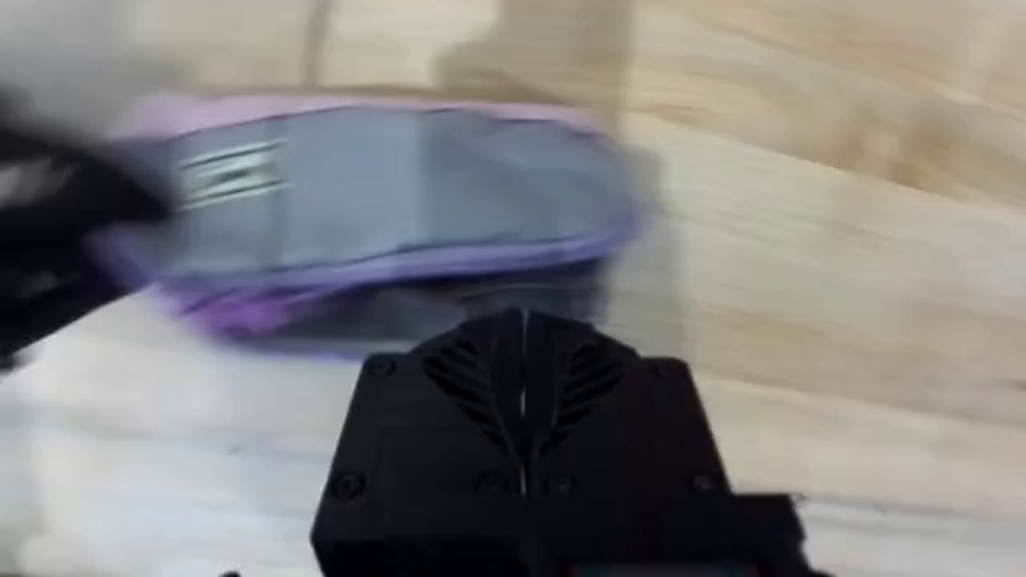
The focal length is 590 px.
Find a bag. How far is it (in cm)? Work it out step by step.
Location: (387, 217)
Edges: (174, 219), (629, 237)
Size in the image = sqrt((629 - 174)^2 + (237 - 219)^2) = 455 px
Physical size: about 17.5 cm
Distance from the camera = focal length * physical size / size in the image = 590 * 17.5 / 455 = 22.7 cm
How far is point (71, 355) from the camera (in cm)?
32.3
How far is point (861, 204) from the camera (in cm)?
31.2
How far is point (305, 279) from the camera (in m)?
0.21
